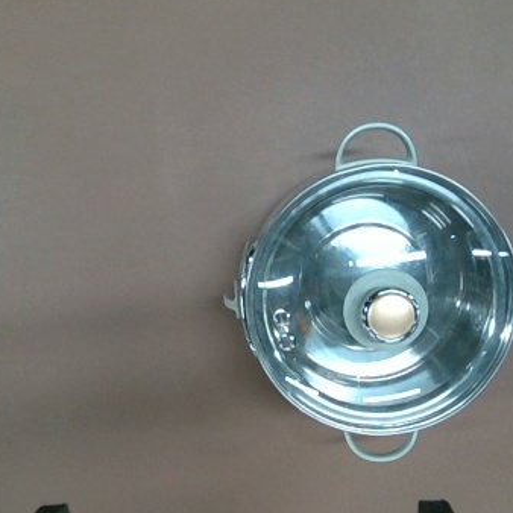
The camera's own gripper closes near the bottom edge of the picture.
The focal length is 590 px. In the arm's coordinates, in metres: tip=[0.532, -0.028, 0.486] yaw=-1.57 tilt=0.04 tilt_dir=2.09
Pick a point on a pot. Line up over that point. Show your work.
Pot: at (383, 311)
Where the gripper would land: (286, 299)
Offset right in the image ~ 0.081 m
Offset up in the image ~ 0.004 m
Image right, in the arm's axes = (cos(yaw), sin(yaw)) = (cos(-1.57), sin(-1.57)) = (0.001, -1.000)
Image up, in the arm's axes = (-sin(yaw), cos(yaw)) = (1.000, 0.001)
Move = offset right * image right + offset up * image up = 0.081 * (0.001, -1.000) + 0.004 * (1.000, 0.001) = (0.004, -0.081) m
Goal = tip + move = (0.532, -0.028) + (0.004, -0.081) = (0.536, -0.109) m
Length of the move = sqrt(0.004**2 + (-0.081)**2) = 0.081 m
Lined up before the move (within 0.02 m)? 0.081 >= 0.02, so no
